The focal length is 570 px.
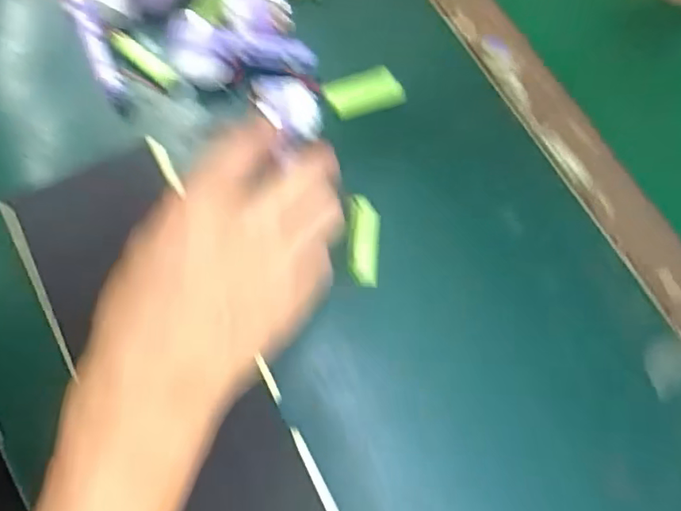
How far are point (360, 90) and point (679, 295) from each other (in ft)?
0.829

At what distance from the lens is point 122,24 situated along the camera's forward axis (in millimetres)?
406

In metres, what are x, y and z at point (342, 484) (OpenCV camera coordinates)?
(0.001, 0.157, 0.387)

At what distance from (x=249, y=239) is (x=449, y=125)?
20.8cm

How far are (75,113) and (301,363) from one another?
23.9 cm

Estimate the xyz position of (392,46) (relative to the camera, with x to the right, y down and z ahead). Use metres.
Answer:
(0.038, -0.153, 0.414)

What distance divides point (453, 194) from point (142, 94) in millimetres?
232

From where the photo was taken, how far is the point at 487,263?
0.399 meters

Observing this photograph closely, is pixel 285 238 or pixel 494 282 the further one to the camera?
pixel 494 282

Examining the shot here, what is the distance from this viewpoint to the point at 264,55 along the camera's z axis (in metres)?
0.391

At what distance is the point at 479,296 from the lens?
400mm

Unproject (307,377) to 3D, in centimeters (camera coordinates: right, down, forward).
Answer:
(-2.3, 8.7, 40.6)

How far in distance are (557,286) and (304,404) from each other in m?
0.194

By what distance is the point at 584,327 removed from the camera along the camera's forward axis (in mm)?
381

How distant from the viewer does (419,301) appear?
40.7 cm

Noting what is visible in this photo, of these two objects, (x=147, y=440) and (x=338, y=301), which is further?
(x=338, y=301)

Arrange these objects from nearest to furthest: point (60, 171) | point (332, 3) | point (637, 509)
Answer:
point (637, 509)
point (60, 171)
point (332, 3)

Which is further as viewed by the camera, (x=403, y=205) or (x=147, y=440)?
(x=403, y=205)

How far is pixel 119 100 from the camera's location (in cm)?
39.3

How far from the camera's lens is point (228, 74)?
392 millimetres

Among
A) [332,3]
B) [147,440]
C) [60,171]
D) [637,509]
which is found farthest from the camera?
[332,3]

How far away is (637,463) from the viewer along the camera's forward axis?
355mm
